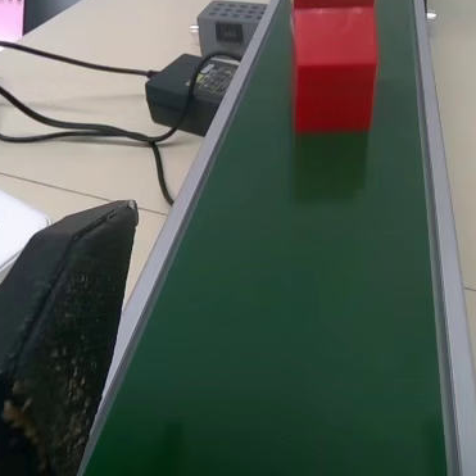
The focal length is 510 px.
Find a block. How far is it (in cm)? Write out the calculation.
Position in the image: (335, 48)
Endpoints: (293, 47), (378, 46)
Span in the image = √((378 - 293)² + (47 - 46)²) = 85 px
Real span ≈ 3.2 cm
Depth = focal length · real span / span in the image = 510 · 3.2 / 85 = 19.2 cm
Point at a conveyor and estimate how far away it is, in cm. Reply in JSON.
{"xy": [297, 297], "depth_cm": 15.0}
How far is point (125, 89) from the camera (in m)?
0.402
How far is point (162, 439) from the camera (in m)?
0.120
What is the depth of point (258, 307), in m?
0.148
